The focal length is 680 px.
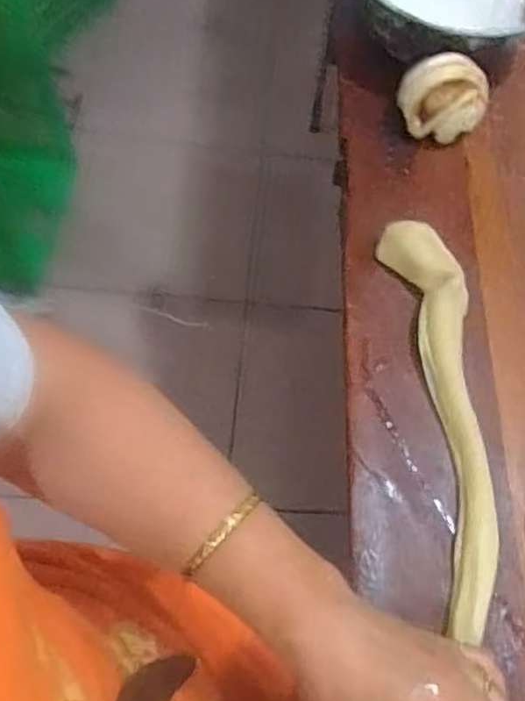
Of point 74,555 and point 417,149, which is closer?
point 74,555

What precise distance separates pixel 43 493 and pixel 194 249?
45.77 inches

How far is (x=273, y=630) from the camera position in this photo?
36.4 cm

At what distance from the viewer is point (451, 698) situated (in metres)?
0.337

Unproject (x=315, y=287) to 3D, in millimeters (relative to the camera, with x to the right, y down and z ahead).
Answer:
(119, -133, 1447)

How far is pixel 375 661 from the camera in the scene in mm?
350

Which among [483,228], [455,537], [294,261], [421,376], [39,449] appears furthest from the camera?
[294,261]

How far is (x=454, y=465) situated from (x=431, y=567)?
0.078 m

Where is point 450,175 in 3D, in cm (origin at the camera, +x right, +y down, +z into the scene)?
(18.9, -17.4, 65.7)

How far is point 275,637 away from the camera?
36.4 centimetres

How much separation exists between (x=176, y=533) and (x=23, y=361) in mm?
121

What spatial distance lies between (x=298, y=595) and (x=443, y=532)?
0.500ft

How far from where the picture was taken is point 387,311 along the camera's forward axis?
0.562 m

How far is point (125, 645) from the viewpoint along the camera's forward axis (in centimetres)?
43.9

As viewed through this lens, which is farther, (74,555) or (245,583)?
(74,555)

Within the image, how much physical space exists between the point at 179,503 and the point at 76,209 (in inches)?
48.00

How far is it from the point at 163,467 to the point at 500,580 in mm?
252

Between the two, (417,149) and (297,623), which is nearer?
(297,623)

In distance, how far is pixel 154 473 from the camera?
1.252ft

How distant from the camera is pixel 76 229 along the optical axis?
4.803 ft

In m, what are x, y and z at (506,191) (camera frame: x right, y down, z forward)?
(0.242, -0.157, 0.647)

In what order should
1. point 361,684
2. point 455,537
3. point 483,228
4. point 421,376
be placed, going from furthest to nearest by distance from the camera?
1. point 483,228
2. point 421,376
3. point 455,537
4. point 361,684

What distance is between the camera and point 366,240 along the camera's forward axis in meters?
0.597
